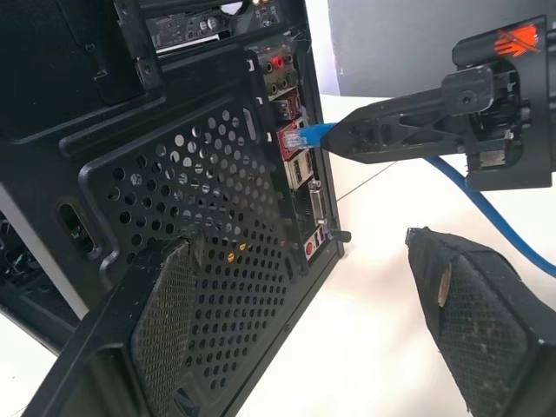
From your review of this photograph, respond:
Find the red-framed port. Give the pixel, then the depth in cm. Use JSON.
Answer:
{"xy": [284, 146], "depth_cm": 21.3}

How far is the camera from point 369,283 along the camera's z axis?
0.263 m

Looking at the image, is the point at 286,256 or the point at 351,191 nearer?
the point at 286,256

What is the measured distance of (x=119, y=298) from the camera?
0.214 ft

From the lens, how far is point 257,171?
19.3cm

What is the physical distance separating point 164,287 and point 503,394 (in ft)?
0.222

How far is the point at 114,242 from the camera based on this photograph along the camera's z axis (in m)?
0.127

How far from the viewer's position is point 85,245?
11.9 centimetres

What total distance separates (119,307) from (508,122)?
0.138 metres

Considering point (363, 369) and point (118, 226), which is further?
point (363, 369)

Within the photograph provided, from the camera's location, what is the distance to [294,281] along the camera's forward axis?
0.237 metres

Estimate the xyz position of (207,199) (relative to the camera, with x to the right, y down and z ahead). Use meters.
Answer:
(-0.033, -0.006, 0.164)

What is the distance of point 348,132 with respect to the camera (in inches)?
6.49

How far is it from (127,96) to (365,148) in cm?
10.4

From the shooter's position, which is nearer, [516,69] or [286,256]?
[516,69]

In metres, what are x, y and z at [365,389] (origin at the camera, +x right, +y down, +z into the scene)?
(0.050, 0.101, 0.192)

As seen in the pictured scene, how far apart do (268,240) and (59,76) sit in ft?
0.445

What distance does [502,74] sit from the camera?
118 mm
